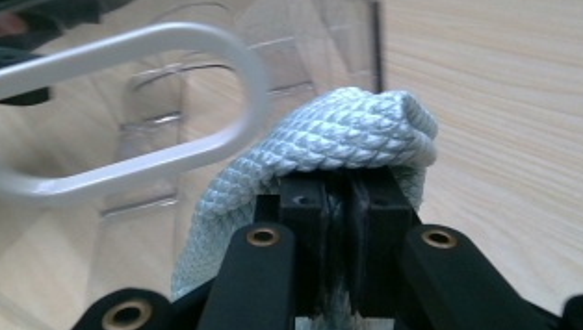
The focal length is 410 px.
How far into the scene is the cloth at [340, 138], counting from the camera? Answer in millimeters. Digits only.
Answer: 84
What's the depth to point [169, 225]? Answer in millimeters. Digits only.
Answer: 228
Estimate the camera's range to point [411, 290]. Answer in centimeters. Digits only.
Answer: 6.7
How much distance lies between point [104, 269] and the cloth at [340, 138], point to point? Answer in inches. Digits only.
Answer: 7.1
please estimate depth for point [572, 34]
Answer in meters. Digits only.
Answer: 0.282
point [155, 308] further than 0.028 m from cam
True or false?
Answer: true
